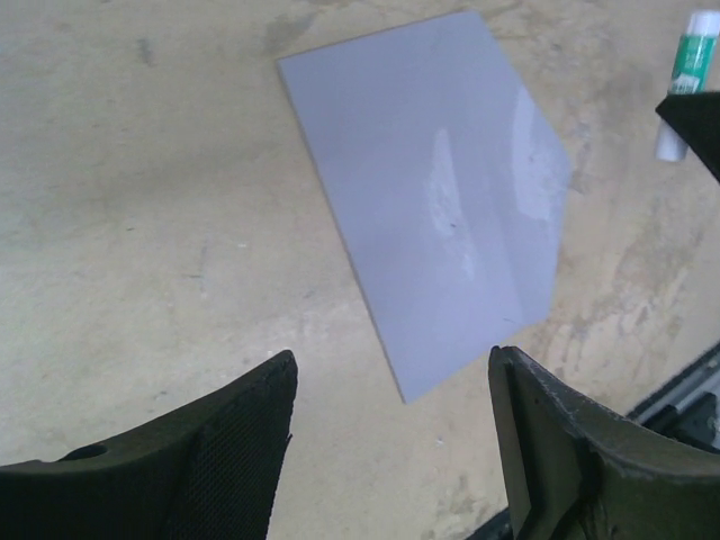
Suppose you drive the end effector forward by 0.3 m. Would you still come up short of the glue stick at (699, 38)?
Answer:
no
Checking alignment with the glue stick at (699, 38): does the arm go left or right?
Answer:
right
